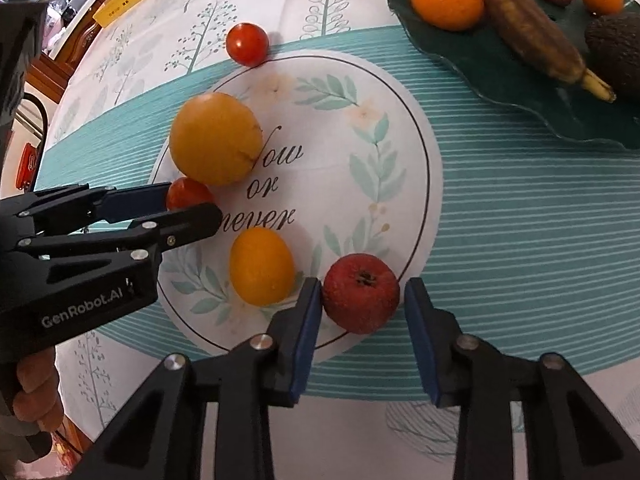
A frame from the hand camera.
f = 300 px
(1) In the real world, how wide is the lychee at (361,293)? No need to be exact. Spell it out.
Solution: Three centimetres.
(2) What distance is the lychee at (361,293) from the camera at? No need to be exact. Spell it out.
Solution: Ten centimetres.
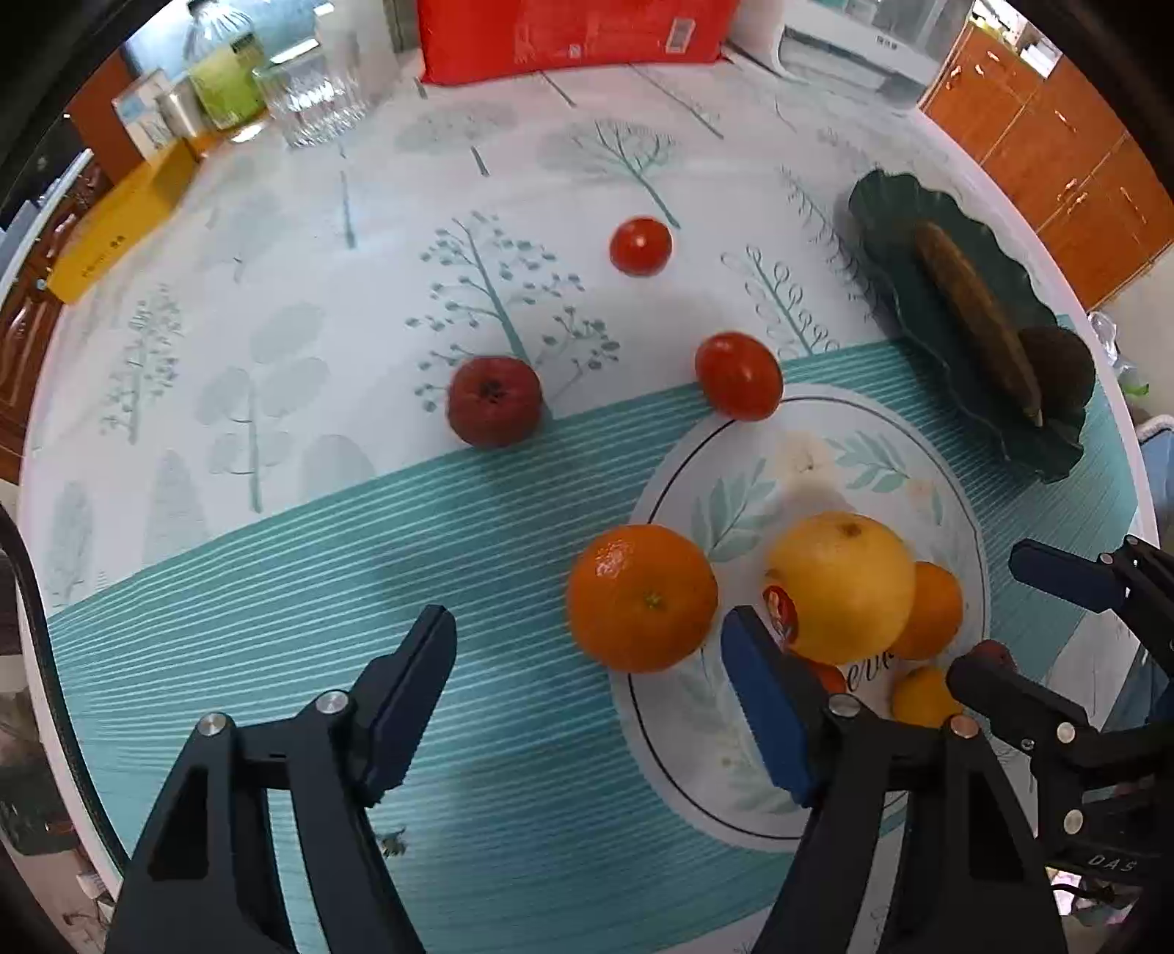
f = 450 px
(3) In the real world, how wide is the dark red fruit at (494,402)? No need to be exact. Spell it out.
Solution: Three centimetres.
(4) What distance is the orange at (643,599) from the camera at? No need to be exact. Spell it out.
Solution: Twelve centimetres.
